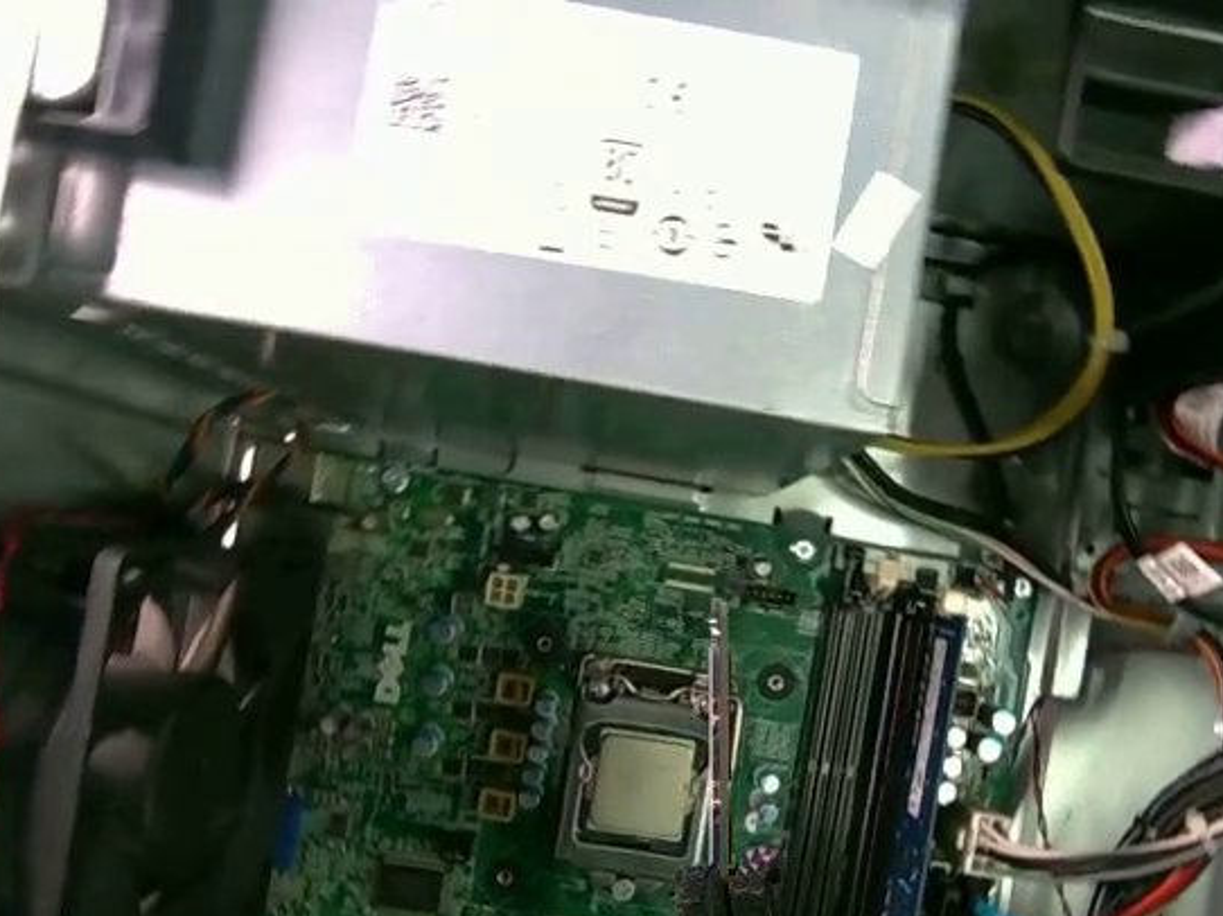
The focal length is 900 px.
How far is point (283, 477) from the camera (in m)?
0.243
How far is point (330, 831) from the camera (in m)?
0.281
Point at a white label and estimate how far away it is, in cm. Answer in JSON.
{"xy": [605, 134], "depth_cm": 14.5}
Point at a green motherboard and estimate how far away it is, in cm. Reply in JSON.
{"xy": [423, 675], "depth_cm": 28.4}
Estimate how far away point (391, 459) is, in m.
0.292
